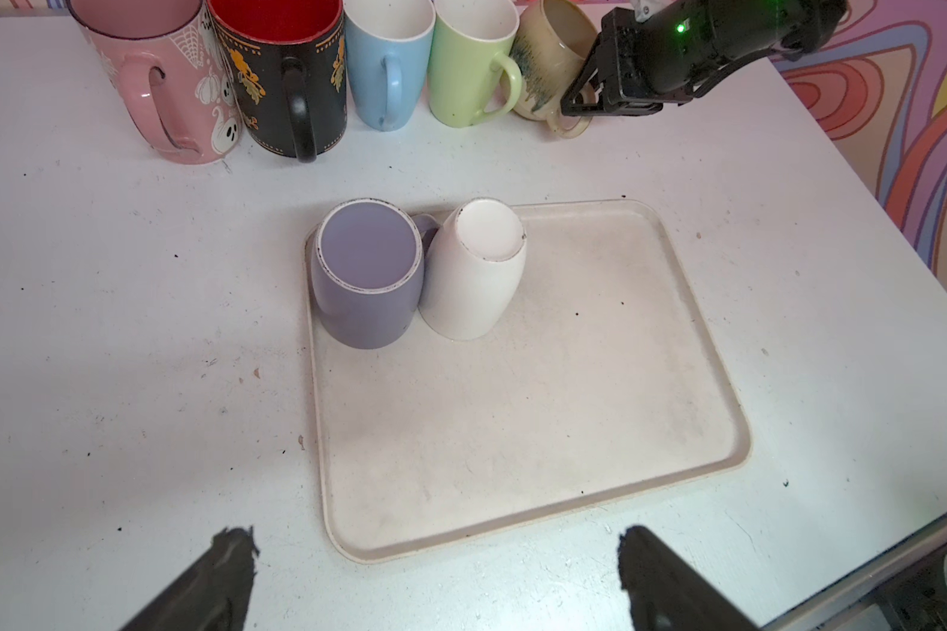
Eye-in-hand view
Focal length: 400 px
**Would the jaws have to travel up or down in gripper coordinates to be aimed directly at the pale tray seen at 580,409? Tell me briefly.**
It's down.

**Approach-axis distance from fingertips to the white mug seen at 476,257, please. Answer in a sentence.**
The gripper's remaining advance to be level with the white mug seen at 476,257 is 20.3 centimeters.

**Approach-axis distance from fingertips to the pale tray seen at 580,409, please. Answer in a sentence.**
The gripper's remaining advance to be level with the pale tray seen at 580,409 is 22.5 centimeters.

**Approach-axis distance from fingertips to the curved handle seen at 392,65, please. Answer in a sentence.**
The gripper's remaining advance to be level with the curved handle seen at 392,65 is 33.5 centimeters.

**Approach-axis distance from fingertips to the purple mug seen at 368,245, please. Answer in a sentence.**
The gripper's remaining advance to be level with the purple mug seen at 368,245 is 21.6 centimeters.

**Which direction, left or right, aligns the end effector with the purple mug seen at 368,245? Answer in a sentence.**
Measured against the claw, the purple mug seen at 368,245 lies left.

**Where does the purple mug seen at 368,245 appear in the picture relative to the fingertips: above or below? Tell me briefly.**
The purple mug seen at 368,245 appears above the fingertips in the picture.

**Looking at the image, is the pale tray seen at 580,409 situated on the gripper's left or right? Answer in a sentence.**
In the photo, the pale tray seen at 580,409 is found to the right of the gripper.

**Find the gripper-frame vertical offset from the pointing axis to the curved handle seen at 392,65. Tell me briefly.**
Shift 11.9 centimeters up.

